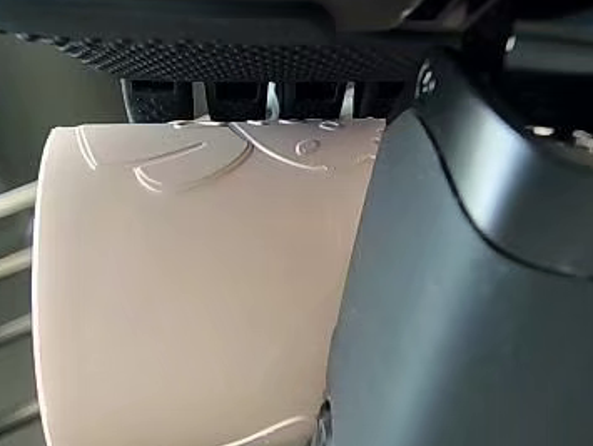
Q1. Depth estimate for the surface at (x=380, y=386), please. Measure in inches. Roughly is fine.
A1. 3 in.

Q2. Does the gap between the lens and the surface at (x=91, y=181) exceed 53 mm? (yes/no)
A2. Yes.

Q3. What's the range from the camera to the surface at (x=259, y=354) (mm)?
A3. 90 mm.

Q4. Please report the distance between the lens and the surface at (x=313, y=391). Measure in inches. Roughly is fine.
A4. 4 in.

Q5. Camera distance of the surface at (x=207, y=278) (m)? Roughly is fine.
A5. 0.09 m.

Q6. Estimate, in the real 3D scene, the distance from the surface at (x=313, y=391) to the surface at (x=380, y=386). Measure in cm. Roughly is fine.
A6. 2 cm.

